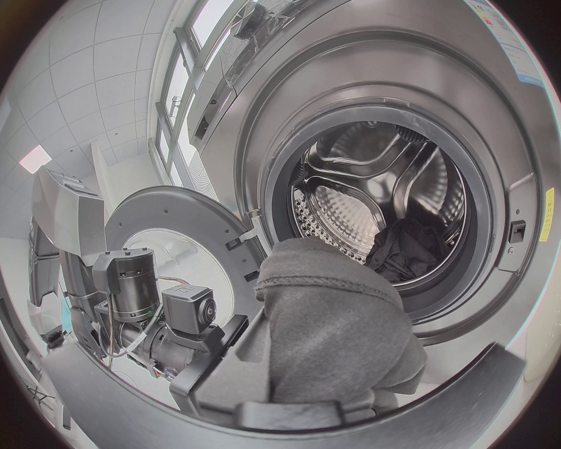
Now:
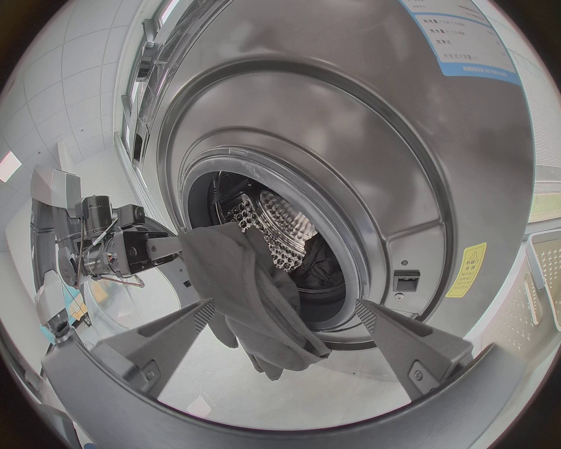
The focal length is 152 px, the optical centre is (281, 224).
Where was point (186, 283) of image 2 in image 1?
[247, 277]
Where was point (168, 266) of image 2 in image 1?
[227, 253]
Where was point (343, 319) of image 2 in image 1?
[456, 296]
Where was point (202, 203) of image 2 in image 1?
[287, 180]
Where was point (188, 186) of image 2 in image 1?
[290, 150]
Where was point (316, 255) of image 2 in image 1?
[391, 247]
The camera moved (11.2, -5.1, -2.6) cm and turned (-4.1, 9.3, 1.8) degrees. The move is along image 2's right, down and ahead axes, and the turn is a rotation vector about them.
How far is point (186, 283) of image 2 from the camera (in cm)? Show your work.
In image 1: (247, 277)
Lens distortion: too large to triangulate
Estimated depth ≈ 30.8 cm
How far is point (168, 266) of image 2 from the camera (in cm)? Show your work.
In image 1: (227, 253)
Lens distortion: too large to triangulate
Estimated depth ≈ 28.8 cm
